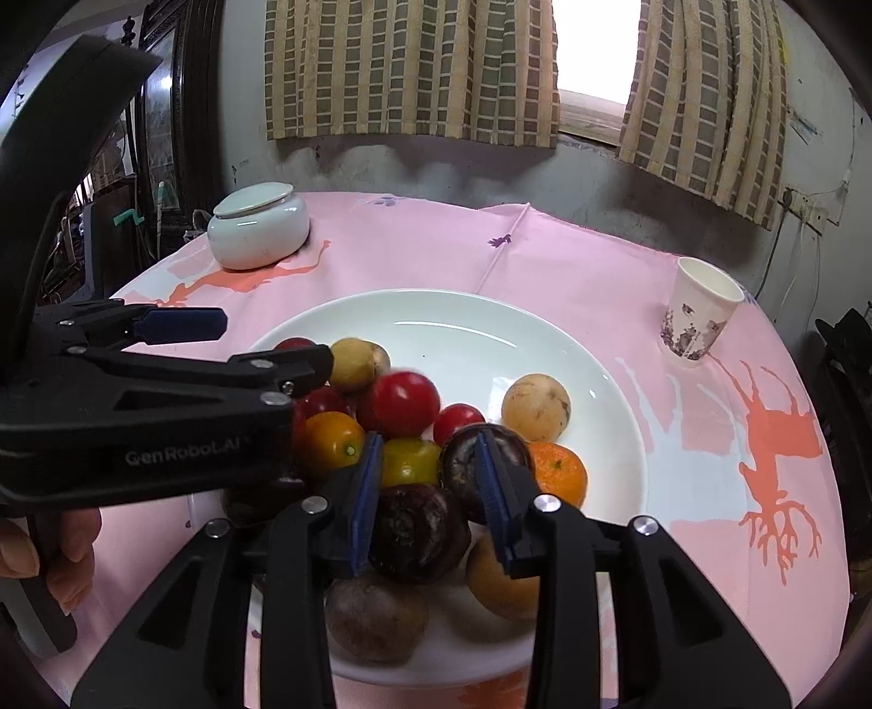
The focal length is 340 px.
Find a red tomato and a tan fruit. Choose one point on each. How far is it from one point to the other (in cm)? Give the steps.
Red tomato: at (452, 417), depth ~ 17.3 cm
Tan fruit: at (537, 407), depth ~ 17.1 cm
Difference in the image plane ~ 4.6 cm
Depth difference = 17.3 - 17.1 = 0.2 cm
Distance = sqrt(difference in the image plane**2 + depth difference**2) = sqrt(4.6**2 + 0.2**2) = 4.6 cm
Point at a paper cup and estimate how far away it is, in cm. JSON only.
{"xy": [707, 296], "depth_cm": 19.3}
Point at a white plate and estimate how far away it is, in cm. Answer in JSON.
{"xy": [473, 346], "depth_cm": 24.0}
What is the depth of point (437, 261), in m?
0.343
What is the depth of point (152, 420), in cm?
5.0
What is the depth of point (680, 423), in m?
0.193
